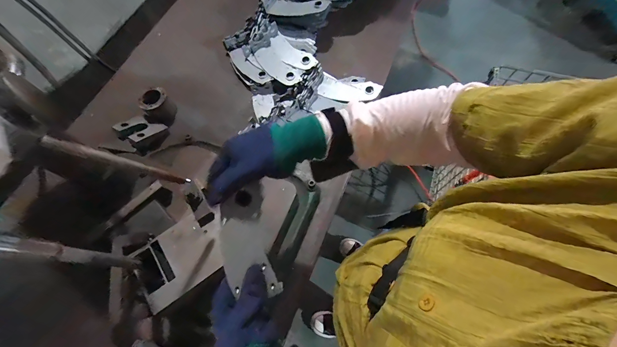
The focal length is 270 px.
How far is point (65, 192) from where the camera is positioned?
2.283ft

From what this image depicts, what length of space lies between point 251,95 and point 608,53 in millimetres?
2281

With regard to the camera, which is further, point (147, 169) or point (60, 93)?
point (60, 93)

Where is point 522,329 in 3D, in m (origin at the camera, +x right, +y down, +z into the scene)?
(0.128, 0.093, 0.161)

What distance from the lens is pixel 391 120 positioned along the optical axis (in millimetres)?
344

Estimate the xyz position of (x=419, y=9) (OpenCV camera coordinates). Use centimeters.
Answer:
(81.8, -121.4, 199.8)

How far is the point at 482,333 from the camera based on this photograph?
0.595ft

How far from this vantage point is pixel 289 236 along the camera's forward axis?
2.008ft

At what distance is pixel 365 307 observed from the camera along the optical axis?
0.345 meters

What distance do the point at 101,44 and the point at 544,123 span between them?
1.526 meters

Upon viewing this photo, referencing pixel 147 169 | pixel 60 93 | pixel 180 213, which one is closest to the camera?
pixel 147 169

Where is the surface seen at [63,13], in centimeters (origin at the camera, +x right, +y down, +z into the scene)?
(-93.1, -61.1, 103.0)

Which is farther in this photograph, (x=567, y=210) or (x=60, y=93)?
(x=60, y=93)

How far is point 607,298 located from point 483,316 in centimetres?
6.7

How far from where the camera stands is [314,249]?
0.664 metres

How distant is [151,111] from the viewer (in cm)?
72.6

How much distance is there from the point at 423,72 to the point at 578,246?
1580 millimetres

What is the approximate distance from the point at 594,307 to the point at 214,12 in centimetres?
107.4

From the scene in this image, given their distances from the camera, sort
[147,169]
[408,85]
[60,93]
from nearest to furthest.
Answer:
[147,169] < [60,93] < [408,85]

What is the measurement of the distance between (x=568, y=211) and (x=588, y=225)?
0.039ft

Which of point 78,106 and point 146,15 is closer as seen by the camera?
point 78,106

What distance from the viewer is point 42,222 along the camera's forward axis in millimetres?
657

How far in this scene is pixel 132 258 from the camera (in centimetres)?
45.7
